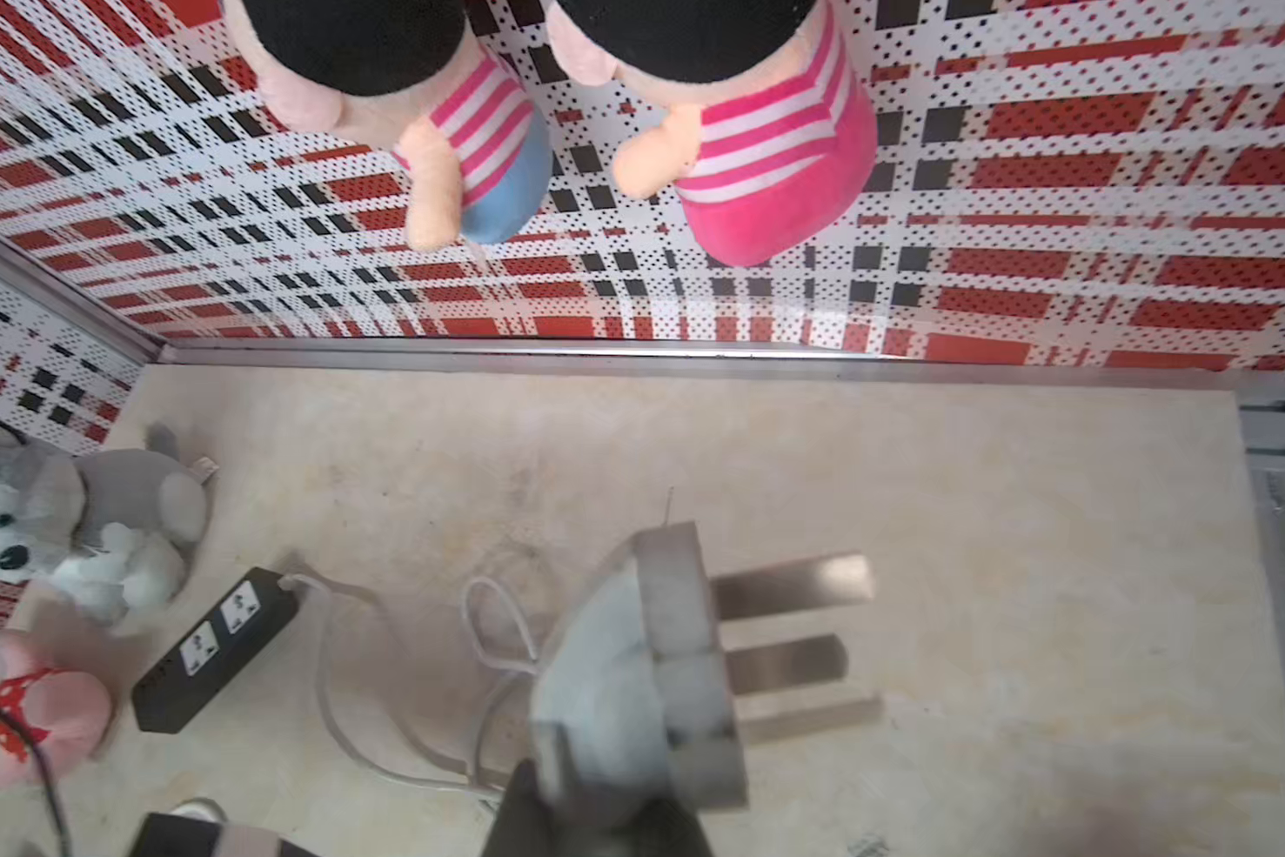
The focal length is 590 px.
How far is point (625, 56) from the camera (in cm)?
22.4
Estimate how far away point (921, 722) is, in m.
0.365
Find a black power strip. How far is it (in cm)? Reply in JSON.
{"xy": [217, 649], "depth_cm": 53.0}
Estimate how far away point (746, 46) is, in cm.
21.3
